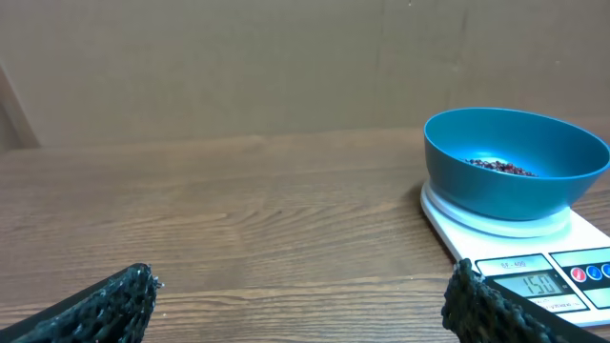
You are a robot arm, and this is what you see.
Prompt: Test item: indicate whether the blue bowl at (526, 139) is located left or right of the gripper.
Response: right

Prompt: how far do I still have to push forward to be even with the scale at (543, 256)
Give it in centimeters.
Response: 15.3

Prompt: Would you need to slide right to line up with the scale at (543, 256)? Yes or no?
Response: Yes.

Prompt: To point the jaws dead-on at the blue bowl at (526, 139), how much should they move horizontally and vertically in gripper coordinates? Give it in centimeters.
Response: right: 27.0; down: 5.7

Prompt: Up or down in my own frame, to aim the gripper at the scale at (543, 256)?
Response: down

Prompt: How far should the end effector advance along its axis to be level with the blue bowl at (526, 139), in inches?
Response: 11.3

